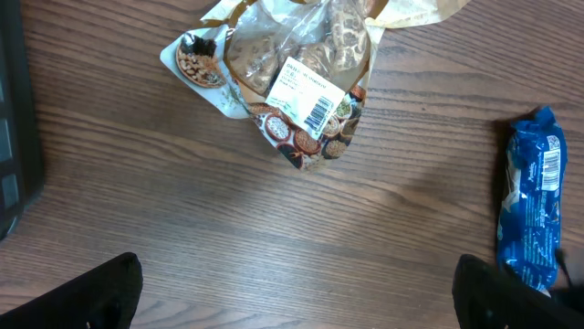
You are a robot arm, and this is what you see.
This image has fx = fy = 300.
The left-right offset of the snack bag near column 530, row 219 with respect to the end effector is 0.222 m right.
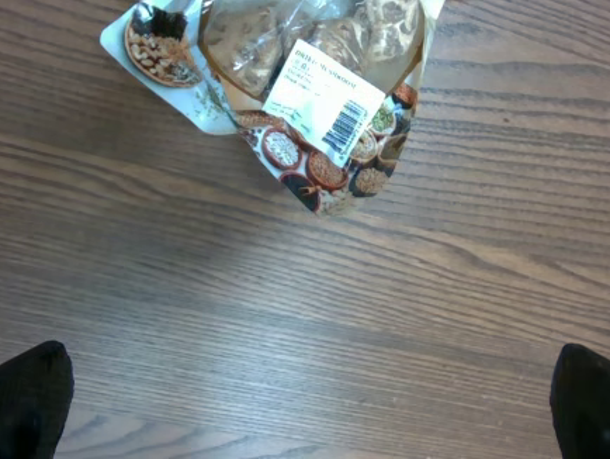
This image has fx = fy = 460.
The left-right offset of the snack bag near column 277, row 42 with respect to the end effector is 0.012 m left.
